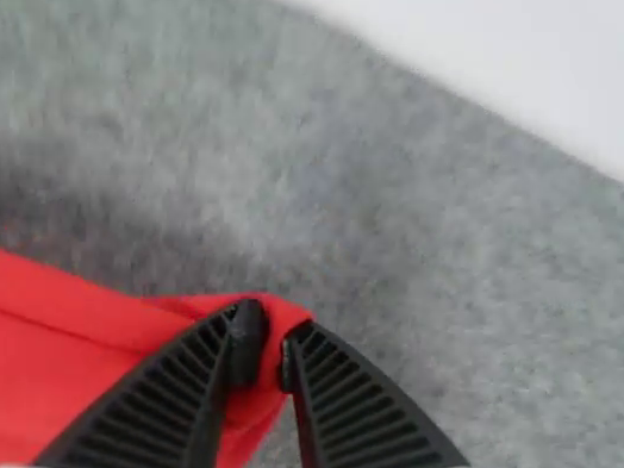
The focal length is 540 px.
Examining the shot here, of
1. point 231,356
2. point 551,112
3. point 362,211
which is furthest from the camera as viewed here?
point 551,112

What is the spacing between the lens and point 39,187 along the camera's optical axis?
0.595 feet

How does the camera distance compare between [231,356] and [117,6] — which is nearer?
[231,356]

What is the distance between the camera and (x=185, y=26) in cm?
21.9

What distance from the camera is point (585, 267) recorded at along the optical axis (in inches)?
11.04

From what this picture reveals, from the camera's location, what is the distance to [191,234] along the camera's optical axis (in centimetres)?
19.9

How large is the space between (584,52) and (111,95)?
212 mm

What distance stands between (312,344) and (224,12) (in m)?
0.17

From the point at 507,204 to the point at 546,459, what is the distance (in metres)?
0.12

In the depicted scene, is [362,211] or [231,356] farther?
[362,211]

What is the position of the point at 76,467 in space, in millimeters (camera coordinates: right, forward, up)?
(-34, 77, -33)

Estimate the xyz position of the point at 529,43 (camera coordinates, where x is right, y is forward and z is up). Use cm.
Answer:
(10.2, 25.3, 9.0)

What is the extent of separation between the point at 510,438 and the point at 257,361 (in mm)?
161

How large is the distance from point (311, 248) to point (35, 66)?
0.400 ft

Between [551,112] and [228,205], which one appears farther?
[551,112]

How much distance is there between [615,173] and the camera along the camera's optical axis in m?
0.31

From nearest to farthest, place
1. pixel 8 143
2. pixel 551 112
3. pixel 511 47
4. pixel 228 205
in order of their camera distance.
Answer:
1. pixel 8 143
2. pixel 228 205
3. pixel 511 47
4. pixel 551 112

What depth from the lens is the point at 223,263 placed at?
20.1 centimetres

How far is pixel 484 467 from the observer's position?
228mm

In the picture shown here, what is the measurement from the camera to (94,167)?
19.0cm

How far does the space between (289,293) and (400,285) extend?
5.2cm

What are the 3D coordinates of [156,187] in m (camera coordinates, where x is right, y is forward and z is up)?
(-0.057, 0.198, 0.017)

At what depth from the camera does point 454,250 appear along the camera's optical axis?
0.813 feet
